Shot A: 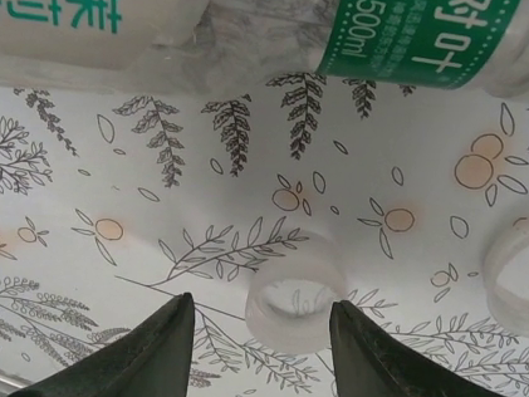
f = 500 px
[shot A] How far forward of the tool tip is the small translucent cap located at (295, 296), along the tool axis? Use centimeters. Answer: about 1.1 cm
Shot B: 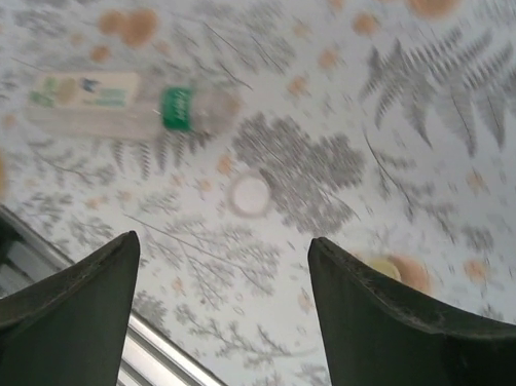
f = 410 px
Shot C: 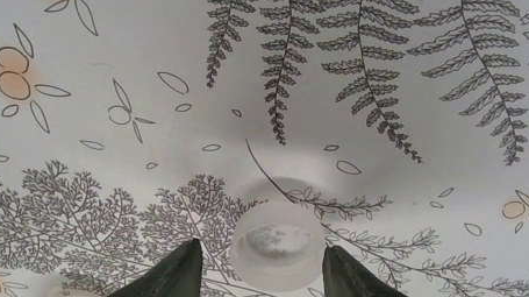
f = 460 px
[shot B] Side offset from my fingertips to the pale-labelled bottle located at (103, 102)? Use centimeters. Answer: left: 11.2 cm
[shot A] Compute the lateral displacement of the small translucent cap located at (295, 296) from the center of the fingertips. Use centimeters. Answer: right: 1.2 cm
